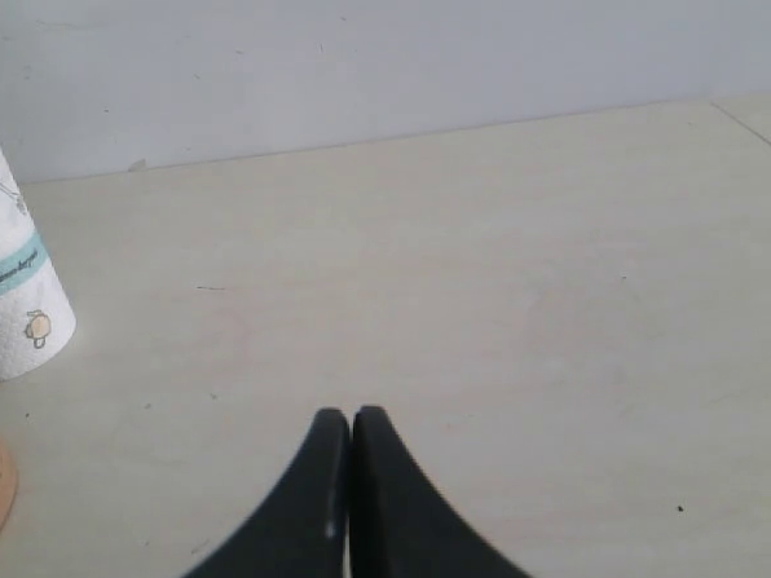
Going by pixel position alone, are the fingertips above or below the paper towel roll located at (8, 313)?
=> Below
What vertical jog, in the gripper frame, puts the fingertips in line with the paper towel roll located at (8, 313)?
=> Down 8.5 centimetres
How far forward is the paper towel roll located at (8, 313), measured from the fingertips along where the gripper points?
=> 26.9 centimetres
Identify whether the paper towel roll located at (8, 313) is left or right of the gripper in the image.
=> Left
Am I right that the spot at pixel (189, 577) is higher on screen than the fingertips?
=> No
